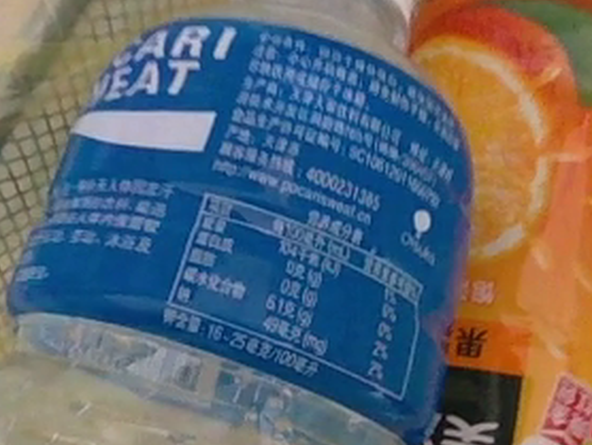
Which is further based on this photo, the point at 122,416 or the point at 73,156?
the point at 73,156

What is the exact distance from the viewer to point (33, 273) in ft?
0.360

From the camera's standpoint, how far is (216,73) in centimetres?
11.0

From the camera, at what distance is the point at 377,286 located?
4.23 inches

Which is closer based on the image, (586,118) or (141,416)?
(141,416)

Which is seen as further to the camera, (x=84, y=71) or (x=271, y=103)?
(x=84, y=71)

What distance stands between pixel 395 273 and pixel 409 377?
0.013m

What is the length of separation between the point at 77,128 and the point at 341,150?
1.63 inches

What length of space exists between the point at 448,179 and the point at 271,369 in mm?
39

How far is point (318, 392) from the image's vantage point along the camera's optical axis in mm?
102

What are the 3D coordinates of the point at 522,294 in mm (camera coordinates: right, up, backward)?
(36, -12, -142)

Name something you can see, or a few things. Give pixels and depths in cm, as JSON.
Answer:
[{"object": "orange bottle", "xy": [561, 213], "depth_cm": 14.6}]

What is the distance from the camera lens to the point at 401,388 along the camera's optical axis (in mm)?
109

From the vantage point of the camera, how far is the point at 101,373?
10.0 centimetres

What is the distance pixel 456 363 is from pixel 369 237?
0.042 meters

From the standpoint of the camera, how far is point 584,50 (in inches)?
6.04

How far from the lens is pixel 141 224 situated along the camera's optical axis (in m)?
0.103

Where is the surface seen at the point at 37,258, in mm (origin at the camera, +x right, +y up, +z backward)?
(-35, -5, -111)
